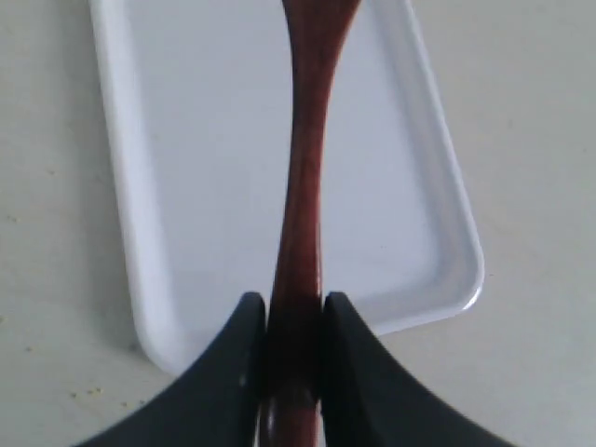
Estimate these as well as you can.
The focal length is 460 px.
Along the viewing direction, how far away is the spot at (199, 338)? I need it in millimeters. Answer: 234 mm
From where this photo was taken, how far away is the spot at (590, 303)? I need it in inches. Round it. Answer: 12 in
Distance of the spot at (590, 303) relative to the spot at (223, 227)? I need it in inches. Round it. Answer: 9 in
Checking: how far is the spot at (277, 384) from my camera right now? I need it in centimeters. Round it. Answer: 10 cm
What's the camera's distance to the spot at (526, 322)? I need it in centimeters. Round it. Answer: 28 cm
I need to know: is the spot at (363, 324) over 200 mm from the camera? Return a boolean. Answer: False
